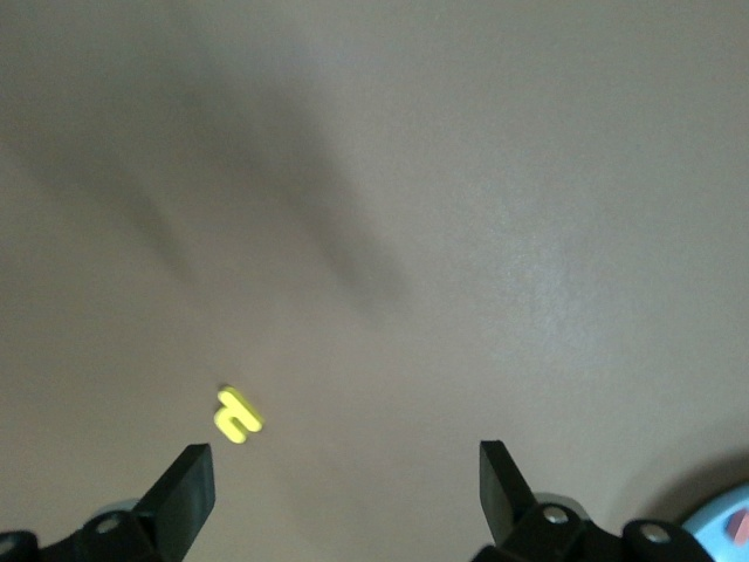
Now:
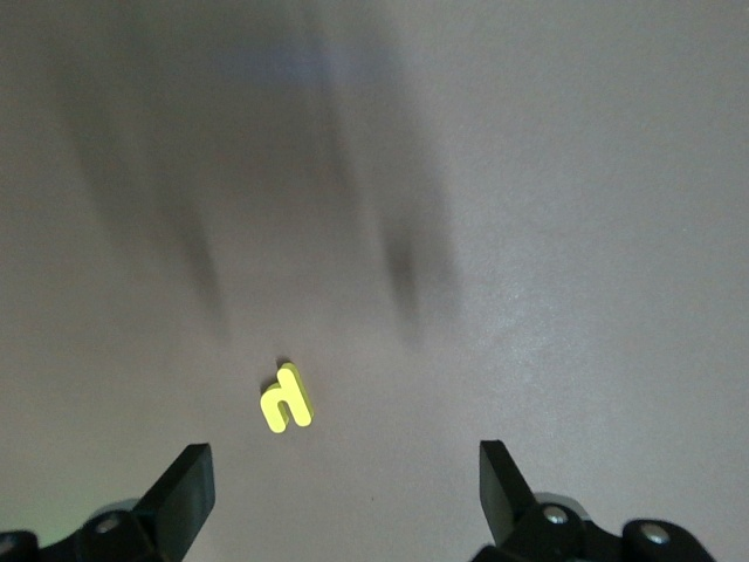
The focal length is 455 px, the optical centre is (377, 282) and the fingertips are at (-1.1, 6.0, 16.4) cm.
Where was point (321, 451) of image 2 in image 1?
[278, 459]
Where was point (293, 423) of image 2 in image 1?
[247, 432]
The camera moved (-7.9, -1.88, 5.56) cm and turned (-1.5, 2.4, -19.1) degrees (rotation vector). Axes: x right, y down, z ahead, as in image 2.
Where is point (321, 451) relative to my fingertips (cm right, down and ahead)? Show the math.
Same point in image 1: (278, 459)
Lens distortion: small
Corrected for the turn = (278, 459) rotated by (1.5, -2.4, 19.1) degrees = (208, 402)
Shift in x = 208 - 321 = -113 px
Pixels from centre = 208 - 377 = -169 px
Depth = (focal length × move right - pixels from centre × move ahead) / shift = (455 × (-7.9) - (-169) × 5.56) / (-113) = (-3594.5 - (-939.64)) / (-113) = -2654.86 / (-113) = 23.5 cm
Right of the camera = (x - centre x) × depth / focal length = (321 - 377) × 23.5 / 455 = -2.9 cm
Down from the camera = (y - centre y) × depth / focal length = (451 - 282) × 23.5 / 455 = 8.7 cm
From the fingertips = (right, down, depth) - fingertips = (-2.9, 8.7, 23.5) - (-1.1, 6.0, 16.4) = (-1.8, 2.7, 7.1) cm
Would closing now pinch that exact spot? no
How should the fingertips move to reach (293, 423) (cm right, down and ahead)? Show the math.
Same point in image 1: (247, 432)
Lens distortion: small
Corrected for the turn = (247, 432) rotated by (1.5, -2.4, 19.1) degrees = (187, 367)
Shift in x = 187 - 293 = -106 px
Pixels from centre = 187 - 377 = -190 px
Depth = (focal length × move right - pixels from centre × move ahead) / shift = (455 × (-7.9) - (-190) × 5.56) / (-106) = (-3594.5 - (-1056.4)) / (-106) = -2538.1 / (-106) = 23.9 cm
Right of the camera = (x - centre x) × depth / focal length = (293 - 377) × 23.9 / 455 = -4.4 cm
Down from the camera = (y - centre y) × depth / focal length = (423 - 282) × 23.9 / 455 = 7.4 cm
From the fingertips = (right, down, depth) - fingertips = (-4.4, 7.4, 23.9) - (-1.1, 6.0, 16.4) = (-3.3, 1.4, 7.5) cm
Would closing now pinch that exact spot? no
